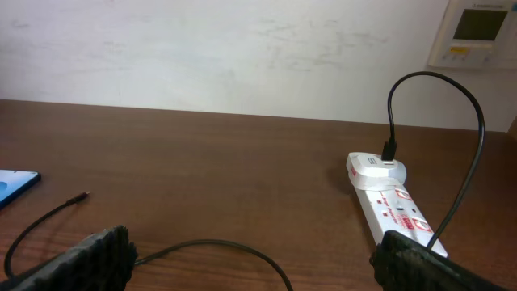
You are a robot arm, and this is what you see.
Prompt: Figure out whether the white adapter at (376,175) lies left or right of the hand.
Response: right

Prompt: Compute the depth of the white adapter at (376,175) in camera coordinates. Measure in m.
Response: 0.345

